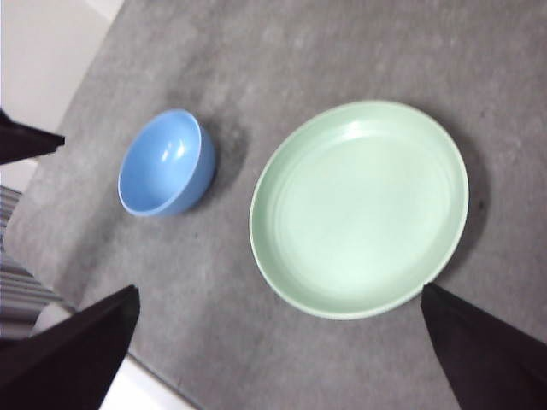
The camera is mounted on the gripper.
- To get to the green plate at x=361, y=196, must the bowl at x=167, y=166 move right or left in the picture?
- Right
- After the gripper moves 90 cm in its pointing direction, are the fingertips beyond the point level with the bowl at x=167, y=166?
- Yes
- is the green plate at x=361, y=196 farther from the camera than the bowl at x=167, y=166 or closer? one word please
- Closer
